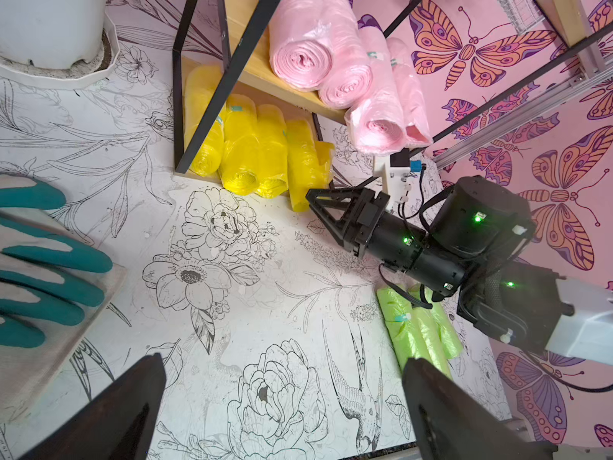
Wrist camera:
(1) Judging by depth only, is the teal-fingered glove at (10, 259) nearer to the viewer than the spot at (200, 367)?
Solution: Yes.
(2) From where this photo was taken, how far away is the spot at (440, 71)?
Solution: Close to 70.1 cm.
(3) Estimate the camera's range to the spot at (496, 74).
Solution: Estimated at 72.6 cm.
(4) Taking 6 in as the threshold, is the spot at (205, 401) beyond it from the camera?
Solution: Yes.
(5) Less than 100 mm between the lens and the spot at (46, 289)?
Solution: No.
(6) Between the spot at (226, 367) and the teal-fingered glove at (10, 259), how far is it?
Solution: They're about 21.1 cm apart.
